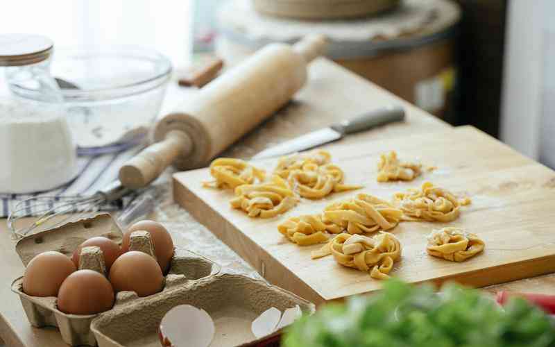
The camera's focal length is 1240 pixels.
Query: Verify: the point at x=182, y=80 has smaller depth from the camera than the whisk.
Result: no
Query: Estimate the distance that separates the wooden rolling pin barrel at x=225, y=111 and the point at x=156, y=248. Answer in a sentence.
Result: From the wooden rolling pin barrel at x=225, y=111 to the point at x=156, y=248 it is 0.40 m.
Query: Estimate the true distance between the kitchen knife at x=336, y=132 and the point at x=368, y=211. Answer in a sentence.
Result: The 3D distance between the kitchen knife at x=336, y=132 and the point at x=368, y=211 comes to 0.33 m.
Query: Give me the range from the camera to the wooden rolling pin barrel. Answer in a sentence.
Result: The wooden rolling pin barrel lies at roughly 1.68 m from the camera.
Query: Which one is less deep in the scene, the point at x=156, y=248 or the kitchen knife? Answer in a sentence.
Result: The nearer to the camera, of the point at x=156, y=248 and the kitchen knife, is the point at x=156, y=248.
